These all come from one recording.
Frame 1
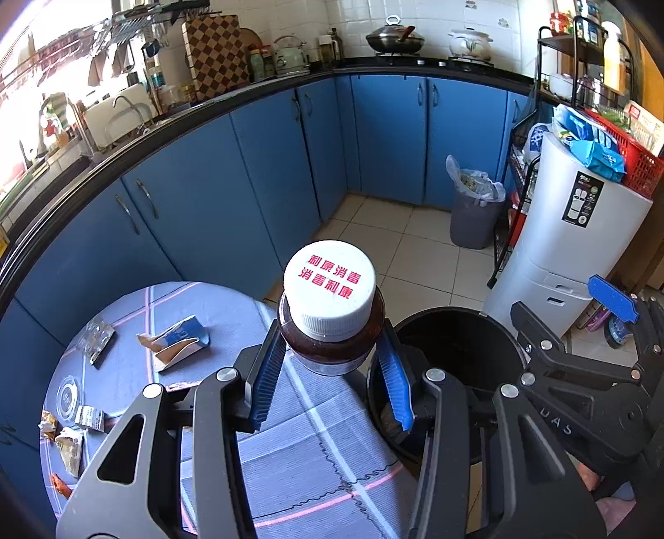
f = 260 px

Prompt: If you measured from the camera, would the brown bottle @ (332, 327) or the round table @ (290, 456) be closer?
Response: brown bottle

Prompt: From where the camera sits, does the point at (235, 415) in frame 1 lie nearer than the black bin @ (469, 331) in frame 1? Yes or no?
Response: Yes

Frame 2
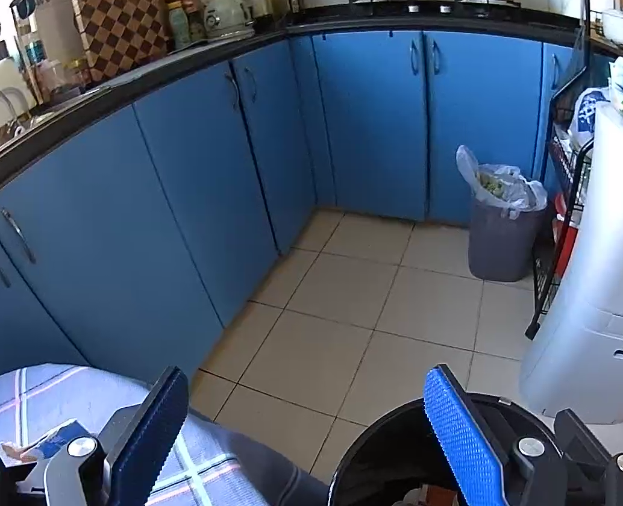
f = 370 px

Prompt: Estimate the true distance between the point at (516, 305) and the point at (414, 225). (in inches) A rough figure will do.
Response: 21

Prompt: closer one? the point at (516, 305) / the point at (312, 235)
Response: point at (516, 305)

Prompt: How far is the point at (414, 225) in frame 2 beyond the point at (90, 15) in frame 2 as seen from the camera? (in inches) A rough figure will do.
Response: 25

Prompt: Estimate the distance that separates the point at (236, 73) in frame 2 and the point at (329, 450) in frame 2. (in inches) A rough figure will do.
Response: 39

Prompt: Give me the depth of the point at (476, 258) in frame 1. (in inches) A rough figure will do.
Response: 42

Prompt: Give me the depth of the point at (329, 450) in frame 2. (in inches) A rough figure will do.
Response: 31

